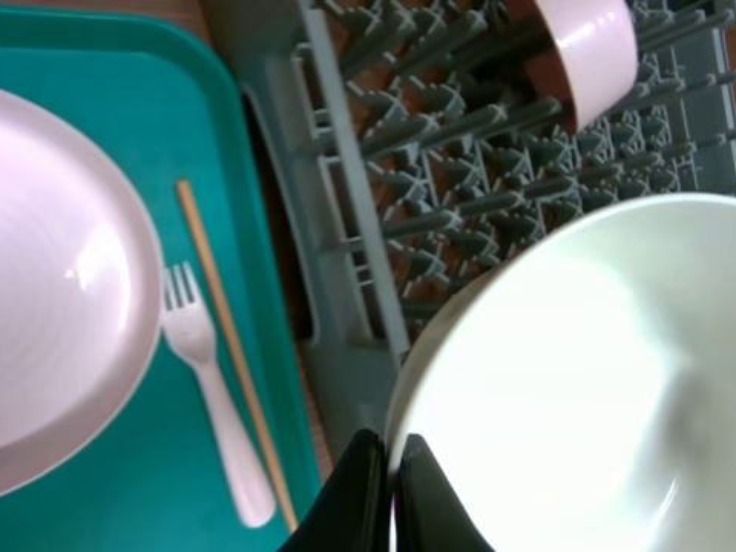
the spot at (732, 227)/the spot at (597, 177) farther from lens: the spot at (597, 177)
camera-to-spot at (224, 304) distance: 0.289 metres
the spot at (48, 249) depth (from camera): 0.250 metres
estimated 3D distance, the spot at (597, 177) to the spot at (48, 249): 0.383 metres
